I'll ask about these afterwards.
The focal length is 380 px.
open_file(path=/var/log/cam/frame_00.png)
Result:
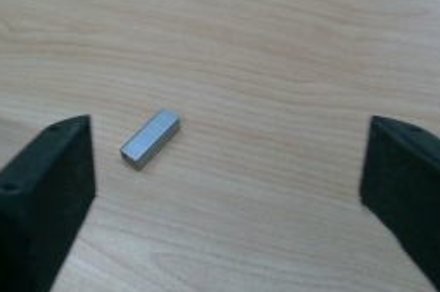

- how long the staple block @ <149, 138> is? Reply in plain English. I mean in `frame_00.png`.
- Approximately 4 cm.
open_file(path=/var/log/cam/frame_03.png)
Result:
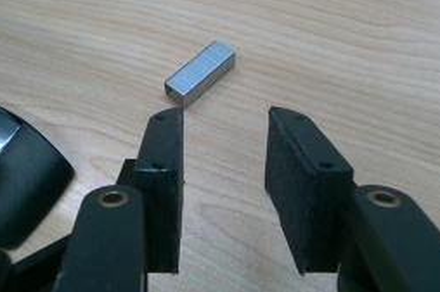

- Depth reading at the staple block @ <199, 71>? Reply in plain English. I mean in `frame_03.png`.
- The camera is 17 cm from the staple block @ <199, 71>.
